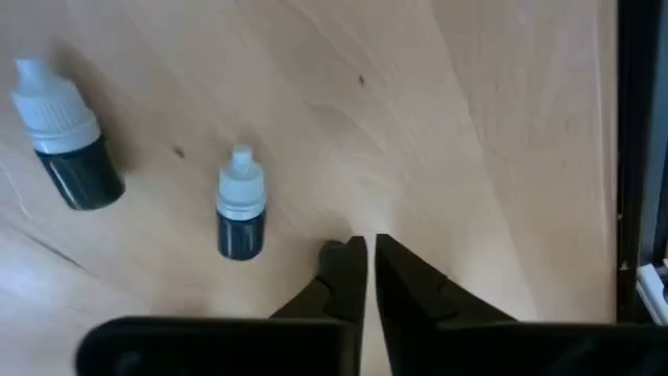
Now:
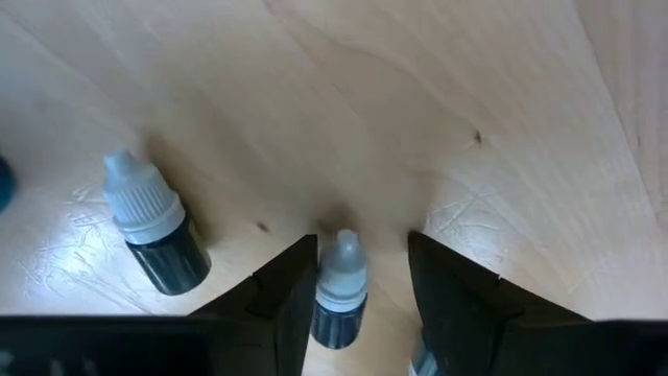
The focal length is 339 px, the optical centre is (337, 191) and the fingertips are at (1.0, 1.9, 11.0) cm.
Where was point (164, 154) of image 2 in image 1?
[82, 70]
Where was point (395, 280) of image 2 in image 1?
[296, 206]
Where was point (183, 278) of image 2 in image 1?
[93, 195]
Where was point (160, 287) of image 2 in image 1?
[69, 201]
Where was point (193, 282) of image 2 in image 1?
[104, 200]
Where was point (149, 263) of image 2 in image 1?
[60, 176]
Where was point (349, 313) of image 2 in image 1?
[247, 222]
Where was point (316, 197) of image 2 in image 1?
[227, 125]
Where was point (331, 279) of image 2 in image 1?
[228, 187]
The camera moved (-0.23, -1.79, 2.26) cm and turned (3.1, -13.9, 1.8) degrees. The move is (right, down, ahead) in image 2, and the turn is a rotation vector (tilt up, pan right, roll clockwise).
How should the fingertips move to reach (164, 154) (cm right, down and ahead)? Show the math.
In image 1: (82, 70)
Lens distortion: small
Without the rotation = (82, 70) rotated by (-3.1, 13.9, -1.8) degrees = (193, 110)
Shift in y = 110 - 154 = -44 px
Pixels from centre = 110 - 191 = -81 px
Depth = (focal length × move down - pixels from centre × move ahead) / shift = (339 × (-1.79) - (-81) × 2.26) / (-44) = (-606.81 - (-183.06)) / (-44) = -423.75 / (-44) = 9.6 cm
Right of the camera = (x - centre x) × depth / focal length = (164 - 337) × 9.6 / 339 = -4.9 cm
Down from the camera = (y - centre y) × depth / focal length = (154 - 191) × 9.6 / 339 = -1.0 cm
Offset = (right, down, depth) - fingertips = (-4.9, -1.0, 9.6) - (1.0, 1.9, 11.0) = (-5.9, -2.9, -1.4) cm
Between the fingers? no
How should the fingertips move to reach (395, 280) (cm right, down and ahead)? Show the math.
In image 1: (296, 206)
Lens distortion: small
Without the rotation = (296, 206) rotated by (-3.1, 13.9, -1.8) degrees = (379, 225)
Shift in y = 225 - 280 = -55 px
Pixels from centre = 225 - 191 = 34 px
Depth = (focal length × move down - pixels from centre × move ahead) / shift = (339 × (-1.79) - 34 × 2.26) / (-55) = (-606.81 - 76.84) / (-55) = -683.65 / (-55) = 12.4 cm
Right of the camera = (x - centre x) × depth / focal length = (395 - 337) × 12.4 / 339 = 2.1 cm
Down from the camera = (y - centre y) × depth / focal length = (280 - 191) × 12.4 / 339 = 3.3 cm
Offset = (right, down, depth) - fingertips = (2.1, 3.3, 12.4) - (1.0, 1.9, 11.0) = (1.1, 1.4, 1.4) cm
Between the fingers? maybe
